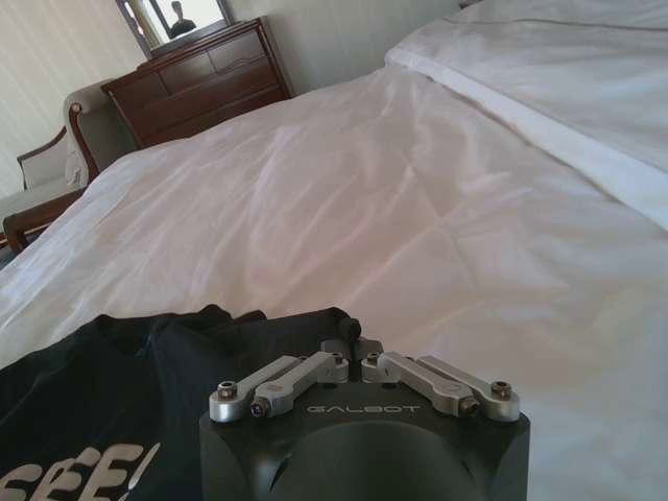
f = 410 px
Of the two, point (211, 311) and point (547, 459), the farther is point (211, 311).
The distance between the lens and point (510, 337) is 30.0 cm.
Point (610, 163) is at a depth of 38.2 cm.
The distance of point (547, 459) from point (510, 337) is about 9.0 cm.
The real-world distance between point (549, 384) and point (544, 330) is approximately 4.6 cm.
